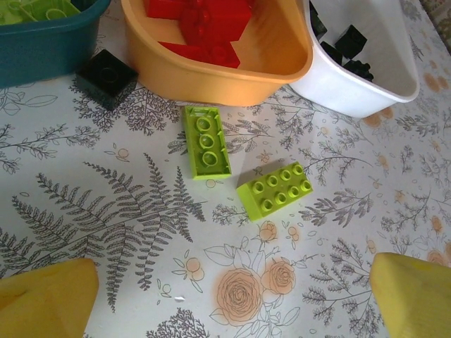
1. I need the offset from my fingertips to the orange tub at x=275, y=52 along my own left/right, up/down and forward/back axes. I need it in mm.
46 mm to the right, then 57 mm up, then 239 mm forward
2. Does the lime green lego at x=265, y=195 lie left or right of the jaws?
right
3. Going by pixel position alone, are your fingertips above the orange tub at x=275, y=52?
no
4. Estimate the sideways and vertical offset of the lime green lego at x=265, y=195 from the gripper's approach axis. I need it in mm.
29 mm to the right, then 47 mm down
